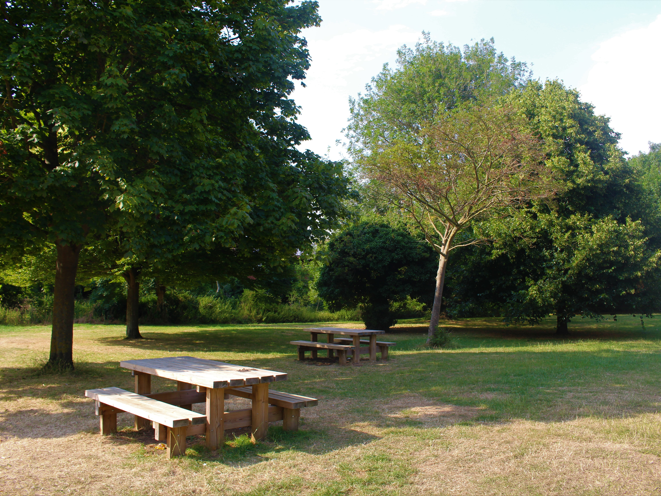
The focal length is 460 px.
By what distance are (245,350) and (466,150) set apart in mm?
8980

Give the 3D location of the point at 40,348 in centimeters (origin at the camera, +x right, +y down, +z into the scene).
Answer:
(-852, 295, 1379)

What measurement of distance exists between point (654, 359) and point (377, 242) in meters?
11.0

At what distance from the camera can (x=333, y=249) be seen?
20.1 meters

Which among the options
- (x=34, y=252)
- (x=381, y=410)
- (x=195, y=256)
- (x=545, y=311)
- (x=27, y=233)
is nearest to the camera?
(x=381, y=410)

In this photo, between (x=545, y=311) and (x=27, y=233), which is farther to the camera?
(x=545, y=311)

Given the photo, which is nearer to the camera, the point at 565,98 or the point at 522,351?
the point at 522,351

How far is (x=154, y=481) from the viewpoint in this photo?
3.93 m

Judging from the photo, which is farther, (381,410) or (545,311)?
(545,311)

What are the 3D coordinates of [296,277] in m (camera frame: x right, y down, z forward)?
(-2.03, 1.81, 27.94)

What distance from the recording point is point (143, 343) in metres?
16.2

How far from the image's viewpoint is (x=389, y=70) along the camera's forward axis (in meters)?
33.8

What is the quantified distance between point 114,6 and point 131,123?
2.35 meters

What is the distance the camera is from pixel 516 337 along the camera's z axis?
1850 cm

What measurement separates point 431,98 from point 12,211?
27.1 meters

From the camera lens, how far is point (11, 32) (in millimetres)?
7566

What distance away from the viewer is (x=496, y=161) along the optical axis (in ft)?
46.0

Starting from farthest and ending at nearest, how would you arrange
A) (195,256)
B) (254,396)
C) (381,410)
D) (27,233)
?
(195,256) → (27,233) → (381,410) → (254,396)

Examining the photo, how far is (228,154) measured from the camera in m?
8.97

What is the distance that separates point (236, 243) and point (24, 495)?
6982mm

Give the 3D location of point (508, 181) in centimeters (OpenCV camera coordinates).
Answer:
(551, -205, 1405)

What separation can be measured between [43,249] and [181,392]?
29.3ft

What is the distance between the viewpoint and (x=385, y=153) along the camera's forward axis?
1468 cm
